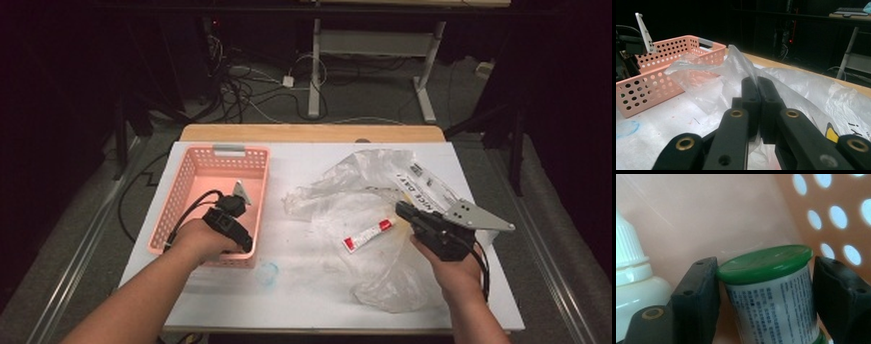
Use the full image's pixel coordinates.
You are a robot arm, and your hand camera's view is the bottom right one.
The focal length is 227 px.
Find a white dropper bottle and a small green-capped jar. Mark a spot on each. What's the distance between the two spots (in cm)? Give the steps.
White dropper bottle: at (617, 278), depth: about 7.6 cm
Small green-capped jar: at (773, 321), depth: about 8.0 cm
Offset in the image plane: about 5.5 cm
Depth offset = 8.0 - 7.6 = 0.4 cm
Total distance = sqrt(offset in the image plane^2 + depth offset^2) = sqrt(5.5^2 + 0.4^2) = 5.5 cm
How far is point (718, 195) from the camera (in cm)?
10.0
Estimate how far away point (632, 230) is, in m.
0.081
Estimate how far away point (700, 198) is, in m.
0.098
